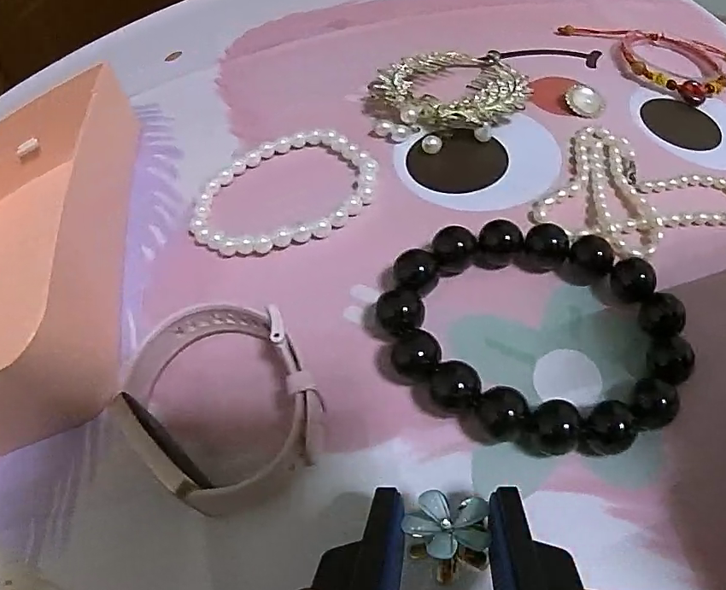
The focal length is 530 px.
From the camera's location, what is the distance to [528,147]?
0.207 meters

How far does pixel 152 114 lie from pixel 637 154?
0.254 meters

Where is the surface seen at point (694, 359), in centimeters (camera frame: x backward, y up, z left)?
(-13.2, -1.7, -9.7)

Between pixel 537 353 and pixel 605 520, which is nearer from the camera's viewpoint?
pixel 605 520

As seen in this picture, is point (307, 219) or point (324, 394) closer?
point (324, 394)

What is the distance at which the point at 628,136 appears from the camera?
204 mm

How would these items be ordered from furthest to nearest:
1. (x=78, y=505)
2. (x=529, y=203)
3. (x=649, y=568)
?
1. (x=529, y=203)
2. (x=78, y=505)
3. (x=649, y=568)

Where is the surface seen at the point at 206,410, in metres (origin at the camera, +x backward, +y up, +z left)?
(-0.162, -0.036, 0.051)

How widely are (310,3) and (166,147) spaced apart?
15.8 centimetres

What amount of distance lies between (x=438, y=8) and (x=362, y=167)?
164 millimetres

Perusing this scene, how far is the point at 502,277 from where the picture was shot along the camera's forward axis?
0.561ft

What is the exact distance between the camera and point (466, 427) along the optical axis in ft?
0.472

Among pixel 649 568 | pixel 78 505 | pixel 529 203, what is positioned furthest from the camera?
pixel 529 203

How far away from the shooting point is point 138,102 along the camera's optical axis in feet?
0.958

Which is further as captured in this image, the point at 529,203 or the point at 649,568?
the point at 529,203

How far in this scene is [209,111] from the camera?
265 mm

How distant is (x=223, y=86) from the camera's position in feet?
0.911

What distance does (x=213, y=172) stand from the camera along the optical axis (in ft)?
0.761

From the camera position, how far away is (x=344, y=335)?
16.9cm

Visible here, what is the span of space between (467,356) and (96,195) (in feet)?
0.540

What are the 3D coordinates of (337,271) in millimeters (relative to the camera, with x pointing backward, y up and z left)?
(-184, 8, 9)

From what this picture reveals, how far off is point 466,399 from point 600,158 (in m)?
0.122

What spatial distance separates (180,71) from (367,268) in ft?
0.714
